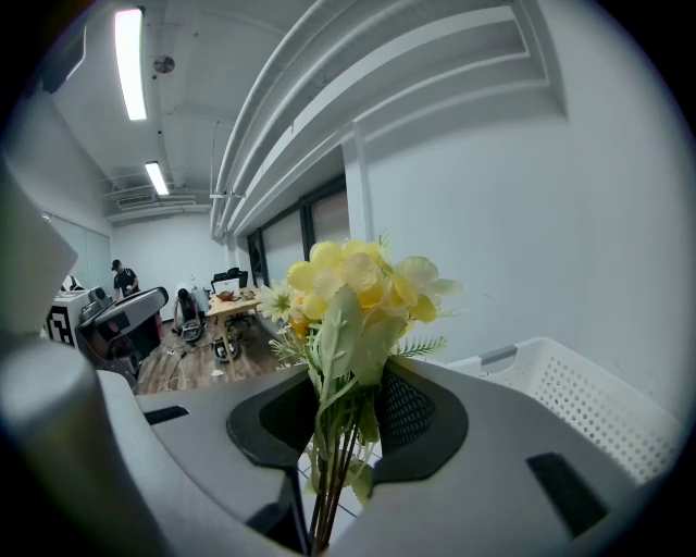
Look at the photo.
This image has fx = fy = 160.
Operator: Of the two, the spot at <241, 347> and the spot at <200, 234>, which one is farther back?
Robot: the spot at <200, 234>
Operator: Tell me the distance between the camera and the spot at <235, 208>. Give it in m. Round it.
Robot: 2.1 m
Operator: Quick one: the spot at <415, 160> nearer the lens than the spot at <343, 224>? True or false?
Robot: true
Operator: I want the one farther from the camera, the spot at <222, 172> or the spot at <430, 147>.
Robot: the spot at <222, 172>
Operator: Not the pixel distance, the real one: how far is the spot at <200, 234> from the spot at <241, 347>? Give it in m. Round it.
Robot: 3.4 m
